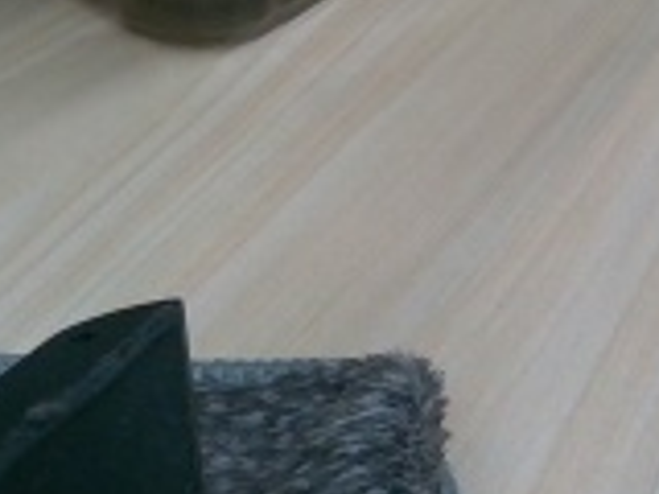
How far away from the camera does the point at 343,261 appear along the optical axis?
0.208 meters

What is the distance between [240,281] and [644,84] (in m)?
0.137

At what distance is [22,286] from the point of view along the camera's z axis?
201 millimetres

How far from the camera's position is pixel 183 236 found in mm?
211

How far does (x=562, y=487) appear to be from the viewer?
0.173 metres

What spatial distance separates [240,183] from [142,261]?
0.102 feet

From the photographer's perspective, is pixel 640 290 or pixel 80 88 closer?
pixel 640 290

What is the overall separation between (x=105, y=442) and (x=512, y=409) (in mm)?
120

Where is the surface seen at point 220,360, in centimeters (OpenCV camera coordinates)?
(-2.1, 2.3, 18.6)

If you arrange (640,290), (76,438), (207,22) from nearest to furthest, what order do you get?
(76,438)
(640,290)
(207,22)

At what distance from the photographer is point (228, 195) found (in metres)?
0.220

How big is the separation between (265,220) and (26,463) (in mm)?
146

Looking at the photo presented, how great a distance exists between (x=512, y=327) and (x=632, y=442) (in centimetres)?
3.7

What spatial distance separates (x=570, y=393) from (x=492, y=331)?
0.022 metres

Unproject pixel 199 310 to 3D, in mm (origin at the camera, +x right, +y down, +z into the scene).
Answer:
(-26, 14, 199)

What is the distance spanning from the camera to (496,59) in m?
0.260

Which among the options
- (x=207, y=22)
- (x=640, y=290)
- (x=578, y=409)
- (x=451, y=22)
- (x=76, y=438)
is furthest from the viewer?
(x=451, y=22)

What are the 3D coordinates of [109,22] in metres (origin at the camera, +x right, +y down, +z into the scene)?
(-0.056, -0.059, 0.258)

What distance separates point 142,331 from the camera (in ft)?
0.283

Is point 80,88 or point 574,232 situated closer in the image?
point 574,232

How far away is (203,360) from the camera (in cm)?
19.1

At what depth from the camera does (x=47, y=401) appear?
0.249 ft

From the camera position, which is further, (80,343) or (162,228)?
(162,228)
